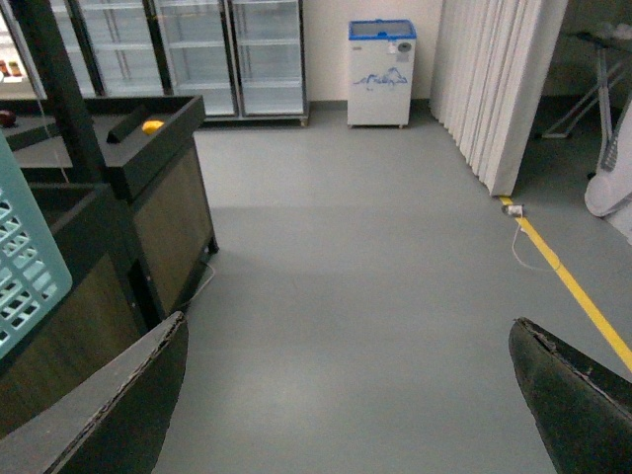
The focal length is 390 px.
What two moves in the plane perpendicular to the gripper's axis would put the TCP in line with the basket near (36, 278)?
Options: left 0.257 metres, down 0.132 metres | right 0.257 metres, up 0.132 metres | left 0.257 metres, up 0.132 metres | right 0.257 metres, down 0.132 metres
left 0.257 metres, down 0.132 metres
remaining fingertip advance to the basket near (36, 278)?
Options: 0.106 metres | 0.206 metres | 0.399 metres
0.206 metres
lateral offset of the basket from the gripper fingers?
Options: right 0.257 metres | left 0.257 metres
left 0.257 metres
